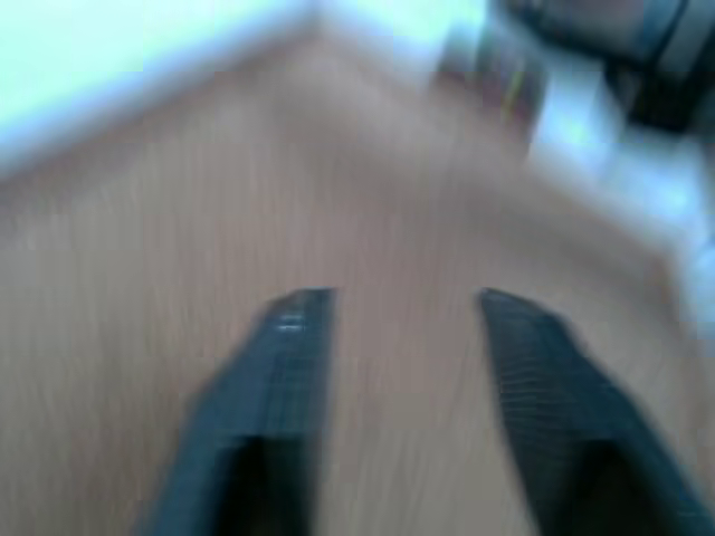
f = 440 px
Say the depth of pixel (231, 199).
The camera is 17.5 cm from pixel (231, 199).
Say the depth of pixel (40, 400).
The camera is 11.1 cm from pixel (40, 400).
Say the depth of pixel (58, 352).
The camera is 11.9 cm from pixel (58, 352).
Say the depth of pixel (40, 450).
The camera is 10.5 cm from pixel (40, 450).
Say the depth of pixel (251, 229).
The camera is 17.1 cm from pixel (251, 229).
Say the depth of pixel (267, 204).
The camera is 18.1 cm from pixel (267, 204).
